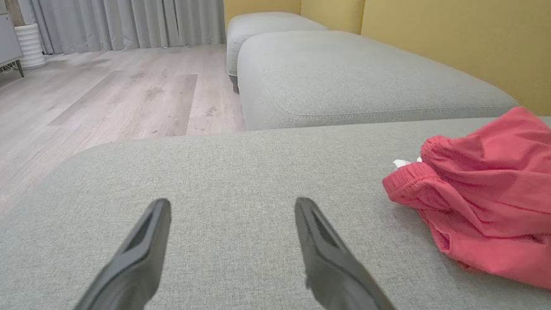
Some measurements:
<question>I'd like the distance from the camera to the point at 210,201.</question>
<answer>30.1 cm.</answer>
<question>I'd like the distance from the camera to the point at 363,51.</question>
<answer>105.5 cm.</answer>
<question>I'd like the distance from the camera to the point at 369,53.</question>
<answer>101.3 cm.</answer>
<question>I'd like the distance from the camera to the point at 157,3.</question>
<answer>327.7 cm.</answer>
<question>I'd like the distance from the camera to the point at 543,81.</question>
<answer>74.7 cm.</answer>
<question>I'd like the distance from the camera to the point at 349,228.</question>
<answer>27.1 cm.</answer>
